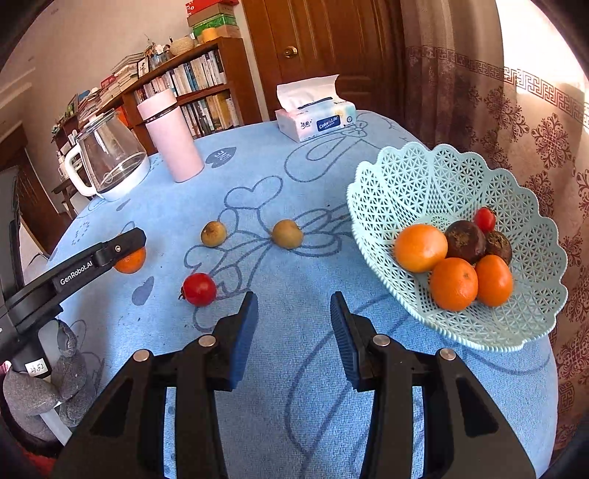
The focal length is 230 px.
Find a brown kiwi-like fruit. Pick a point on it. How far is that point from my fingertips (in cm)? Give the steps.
Where the fingertips would meet: at (294, 303), depth ~ 12.9 cm
Brown kiwi-like fruit: at (287, 235), depth ~ 19.7 cm
Ahead = object depth - fingertip depth = 19.7 - 12.9 = 6.8 cm
Right of the fingertips ~ -0.6 cm
Down from the fingertips ~ -4.2 cm
Distance = sqrt(ahead**2 + right**2 + down**2) = sqrt(6.8**2 + (-0.6)**2 + (-4.2)**2) = 8.0 cm
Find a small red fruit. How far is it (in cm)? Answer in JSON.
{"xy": [199, 290], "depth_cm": 17.1}
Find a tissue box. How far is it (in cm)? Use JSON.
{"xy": [324, 117], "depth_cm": 34.5}
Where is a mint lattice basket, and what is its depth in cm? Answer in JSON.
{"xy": [438, 186], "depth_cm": 20.5}
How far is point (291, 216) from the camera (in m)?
0.238
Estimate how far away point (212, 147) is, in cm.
42.5
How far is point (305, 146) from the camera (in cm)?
34.2
